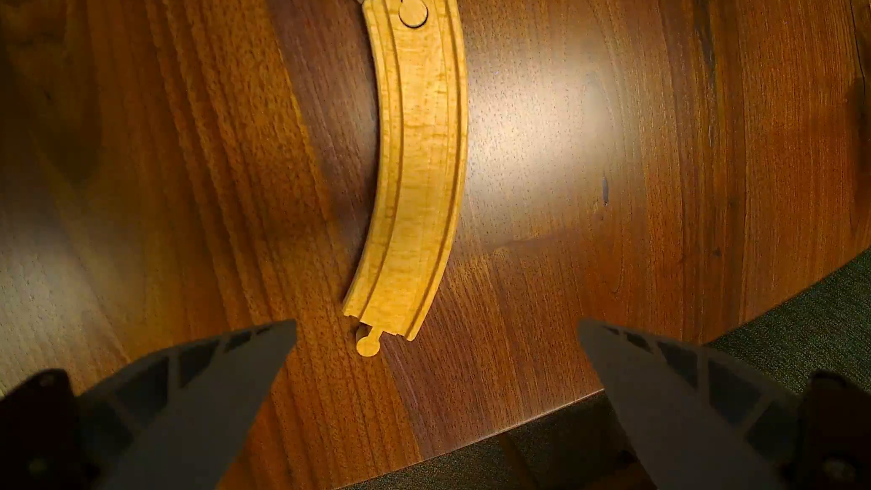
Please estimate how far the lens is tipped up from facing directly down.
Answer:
About 22°.
